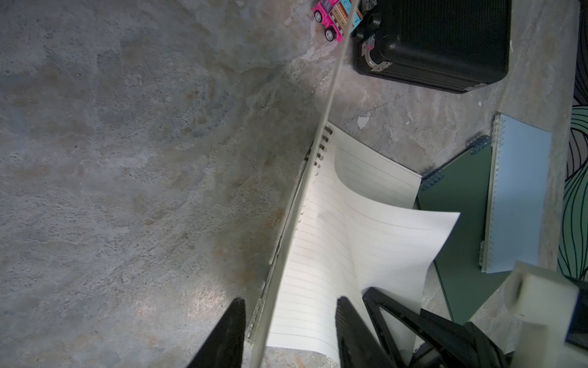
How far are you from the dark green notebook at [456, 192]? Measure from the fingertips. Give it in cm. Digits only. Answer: 36.9
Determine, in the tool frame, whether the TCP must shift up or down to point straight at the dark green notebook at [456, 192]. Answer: down
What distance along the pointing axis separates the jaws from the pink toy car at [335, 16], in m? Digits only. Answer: 0.218
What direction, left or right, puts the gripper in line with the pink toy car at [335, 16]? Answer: right
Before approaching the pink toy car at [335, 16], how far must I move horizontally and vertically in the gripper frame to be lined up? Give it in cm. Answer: 5.0 right / 14.3 up
